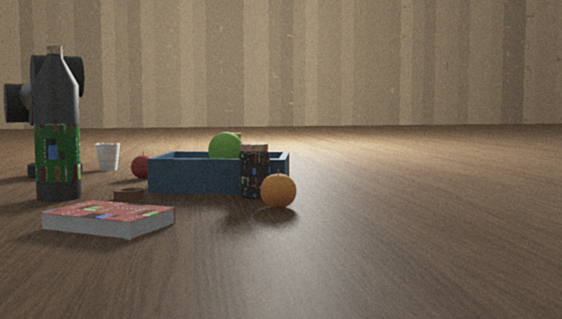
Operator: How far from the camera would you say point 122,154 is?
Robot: 2106 mm
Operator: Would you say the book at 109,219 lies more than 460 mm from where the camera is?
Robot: yes
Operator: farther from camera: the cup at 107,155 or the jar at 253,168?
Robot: the cup
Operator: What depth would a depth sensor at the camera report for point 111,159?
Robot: 1573 mm
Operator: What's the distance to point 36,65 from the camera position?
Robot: 1305 mm
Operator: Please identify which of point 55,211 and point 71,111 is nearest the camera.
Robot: point 55,211
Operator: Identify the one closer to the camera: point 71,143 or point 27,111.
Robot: point 71,143
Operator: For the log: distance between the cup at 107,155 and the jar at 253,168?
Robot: 650 mm
